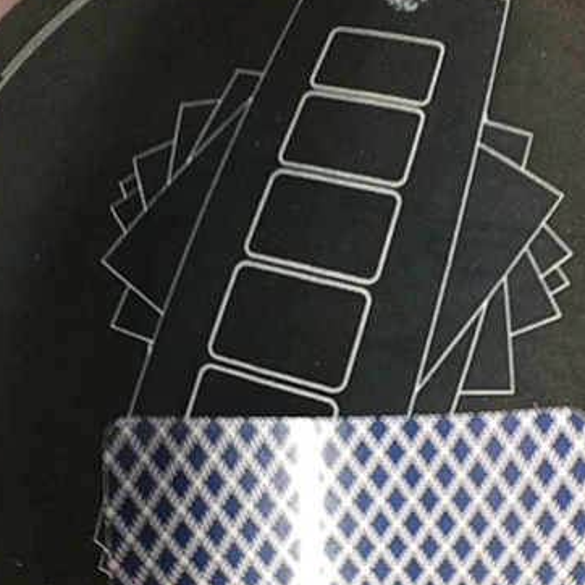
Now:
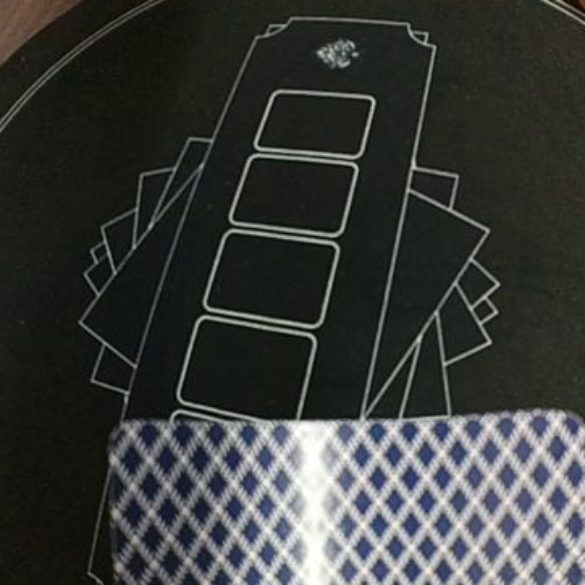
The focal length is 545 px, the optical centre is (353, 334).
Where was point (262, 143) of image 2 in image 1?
[319, 80]
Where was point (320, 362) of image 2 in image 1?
[374, 322]
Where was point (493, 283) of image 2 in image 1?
[566, 252]
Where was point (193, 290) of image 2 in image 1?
[233, 232]
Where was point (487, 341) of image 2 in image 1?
[556, 314]
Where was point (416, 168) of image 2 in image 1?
[487, 122]
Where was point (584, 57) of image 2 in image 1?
out of view
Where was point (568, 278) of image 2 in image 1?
out of view
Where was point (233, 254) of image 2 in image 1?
[281, 196]
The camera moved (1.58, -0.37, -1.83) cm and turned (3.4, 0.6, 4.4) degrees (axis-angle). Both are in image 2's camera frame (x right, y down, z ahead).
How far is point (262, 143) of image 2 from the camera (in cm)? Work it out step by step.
Same point in image 1: (319, 80)
Lens distortion: too large to triangulate
Depth ≈ 21.4 cm
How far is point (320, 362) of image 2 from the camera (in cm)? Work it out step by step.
Same point in image 1: (374, 322)
Lens distortion: small
Corrected for the turn = (374, 322) rotated by (-3.4, -0.6, -4.4) degrees = (369, 353)
Shift in x = 369 - 320 = 49 px
Pixels from centre = 369 - 353 = 16 px
Depth = (focal length × move right - pixels from centre × move ahead) / shift = (545 × 1.58 - 16 × (-1.83)) / 49 = (861.1 - (-29.28)) / 49 = 890.38 / 49 = 18.2 cm
